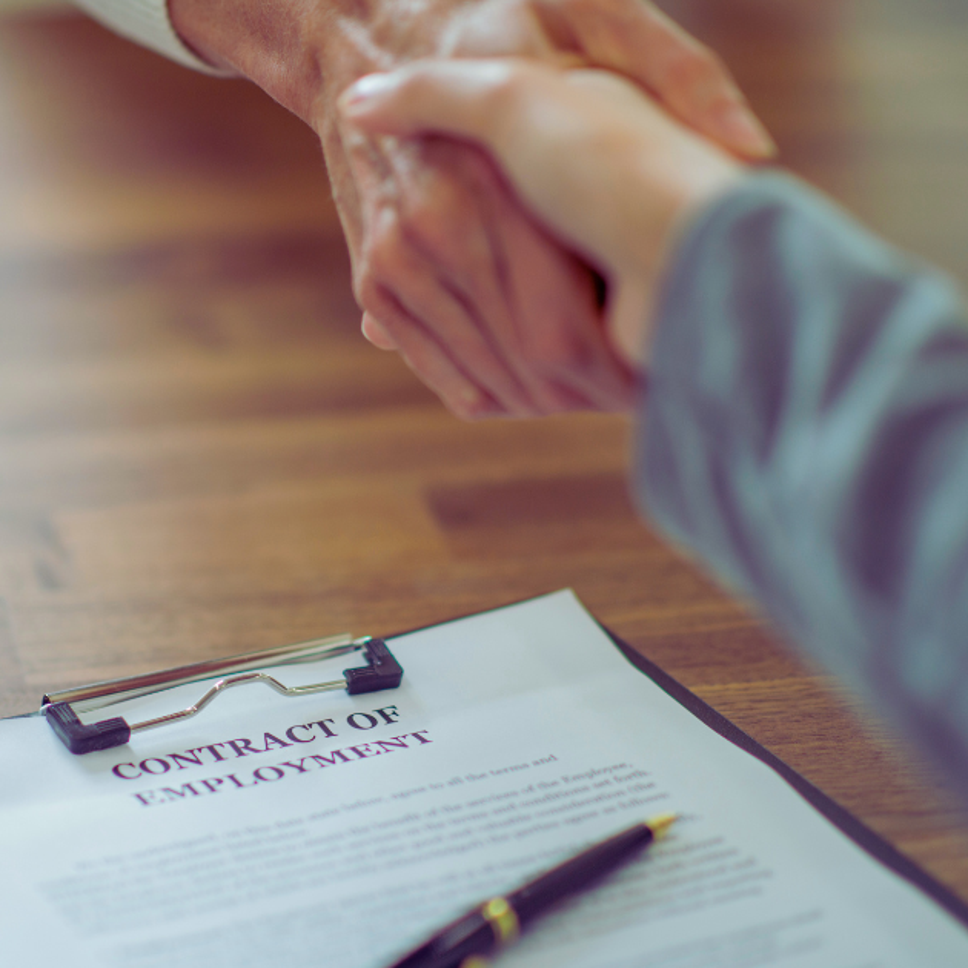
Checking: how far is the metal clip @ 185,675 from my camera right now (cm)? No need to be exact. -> It's 57 centimetres away.
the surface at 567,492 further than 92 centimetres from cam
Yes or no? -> no
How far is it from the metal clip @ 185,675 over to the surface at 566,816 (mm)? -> Approximately 122 millimetres.
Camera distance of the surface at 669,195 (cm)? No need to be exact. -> About 48 centimetres.
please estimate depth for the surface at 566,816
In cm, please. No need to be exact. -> Roughly 51 centimetres.
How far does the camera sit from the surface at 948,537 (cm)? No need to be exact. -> I'd estimate 41 centimetres.
